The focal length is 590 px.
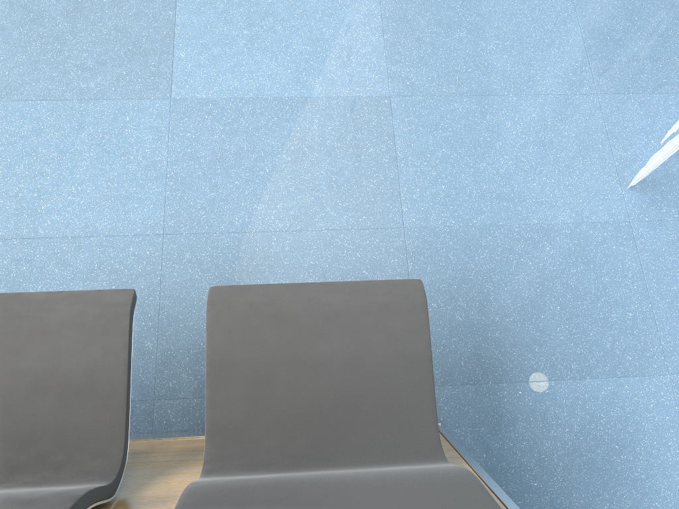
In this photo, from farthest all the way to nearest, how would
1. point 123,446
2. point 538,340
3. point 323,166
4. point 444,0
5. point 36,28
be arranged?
point 444,0 > point 36,28 > point 323,166 > point 538,340 > point 123,446

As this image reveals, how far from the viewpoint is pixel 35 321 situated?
4.12 feet

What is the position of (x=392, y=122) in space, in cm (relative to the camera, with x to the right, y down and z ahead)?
(18, -44, 198)

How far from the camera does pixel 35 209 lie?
70.4 inches

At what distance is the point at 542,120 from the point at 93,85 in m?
1.52

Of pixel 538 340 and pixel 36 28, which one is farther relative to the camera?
pixel 36 28

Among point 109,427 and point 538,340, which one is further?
point 538,340

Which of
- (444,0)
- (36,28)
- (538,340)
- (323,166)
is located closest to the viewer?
(538,340)

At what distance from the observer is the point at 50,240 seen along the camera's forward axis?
1.75 metres

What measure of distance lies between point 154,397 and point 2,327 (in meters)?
0.48

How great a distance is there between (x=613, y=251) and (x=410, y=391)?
97 centimetres

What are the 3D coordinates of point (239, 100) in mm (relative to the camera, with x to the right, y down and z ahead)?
(-335, -518, 1974)

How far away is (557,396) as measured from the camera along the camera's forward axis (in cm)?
168

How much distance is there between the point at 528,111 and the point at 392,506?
5.07 feet

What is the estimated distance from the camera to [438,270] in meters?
1.80

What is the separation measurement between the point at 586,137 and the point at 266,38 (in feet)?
3.81

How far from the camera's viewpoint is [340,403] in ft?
4.12

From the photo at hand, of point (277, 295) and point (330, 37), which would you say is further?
point (330, 37)

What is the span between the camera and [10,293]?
51.3 inches

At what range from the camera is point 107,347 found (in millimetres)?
1250

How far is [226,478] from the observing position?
1.08 metres

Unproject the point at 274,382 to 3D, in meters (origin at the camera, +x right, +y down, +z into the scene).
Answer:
(-0.14, 0.27, 1.26)

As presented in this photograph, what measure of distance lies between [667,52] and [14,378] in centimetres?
233
